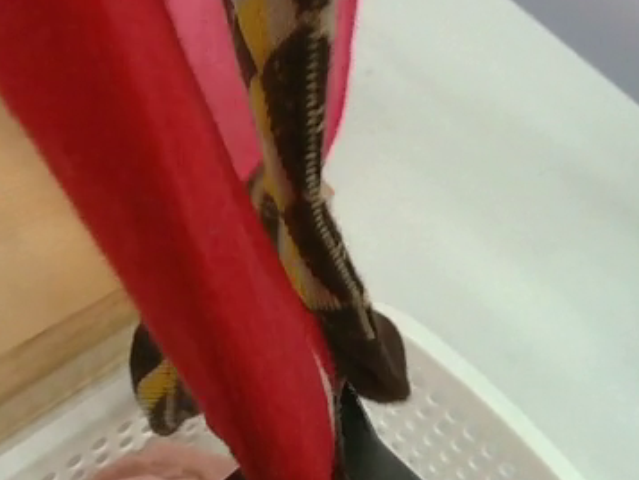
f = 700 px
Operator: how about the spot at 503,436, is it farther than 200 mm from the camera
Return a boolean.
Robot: true
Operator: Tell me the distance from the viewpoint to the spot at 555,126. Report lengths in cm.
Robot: 57.0 cm
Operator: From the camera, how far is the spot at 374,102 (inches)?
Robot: 21.1 in
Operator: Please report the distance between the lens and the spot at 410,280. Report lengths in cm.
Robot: 44.6 cm
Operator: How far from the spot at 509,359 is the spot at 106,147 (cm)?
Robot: 40.2 cm
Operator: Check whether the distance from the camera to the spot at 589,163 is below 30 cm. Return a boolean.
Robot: false
